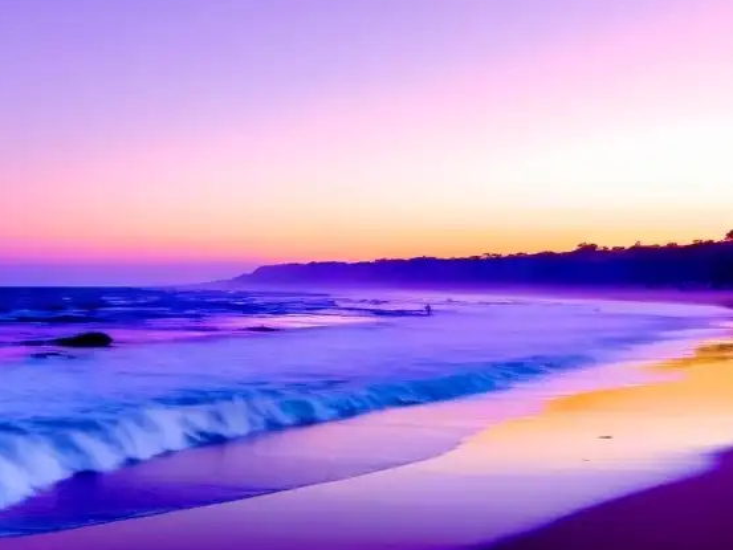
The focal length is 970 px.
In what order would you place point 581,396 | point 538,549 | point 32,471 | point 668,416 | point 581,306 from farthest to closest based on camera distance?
point 581,306 > point 581,396 > point 668,416 > point 32,471 > point 538,549

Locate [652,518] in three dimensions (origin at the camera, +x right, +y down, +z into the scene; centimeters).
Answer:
(223, 189, 767)

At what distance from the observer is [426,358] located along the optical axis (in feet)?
80.8

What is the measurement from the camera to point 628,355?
2532cm

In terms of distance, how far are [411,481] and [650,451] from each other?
3.02 meters

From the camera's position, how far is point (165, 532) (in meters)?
7.73

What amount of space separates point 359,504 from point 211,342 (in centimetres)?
2375

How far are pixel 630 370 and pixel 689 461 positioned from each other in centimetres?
1115

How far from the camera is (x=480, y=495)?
8768 mm

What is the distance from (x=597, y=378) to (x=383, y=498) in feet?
38.4

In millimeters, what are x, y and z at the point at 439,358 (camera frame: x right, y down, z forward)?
(1831, 2080, 24516)

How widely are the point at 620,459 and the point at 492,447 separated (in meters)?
1.57

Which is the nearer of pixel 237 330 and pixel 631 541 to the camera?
pixel 631 541

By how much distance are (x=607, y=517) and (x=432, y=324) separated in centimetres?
3805

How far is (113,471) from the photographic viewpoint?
35.6ft

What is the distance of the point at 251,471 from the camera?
1041 centimetres

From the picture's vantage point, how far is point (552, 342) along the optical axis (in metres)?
30.9

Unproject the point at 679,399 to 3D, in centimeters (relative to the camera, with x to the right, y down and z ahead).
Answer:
(499, 198, 1562)

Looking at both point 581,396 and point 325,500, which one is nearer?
point 325,500

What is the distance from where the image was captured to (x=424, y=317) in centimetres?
5465

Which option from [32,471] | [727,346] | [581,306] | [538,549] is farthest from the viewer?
[581,306]

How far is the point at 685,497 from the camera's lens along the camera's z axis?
8434mm

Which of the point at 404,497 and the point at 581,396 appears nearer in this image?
the point at 404,497
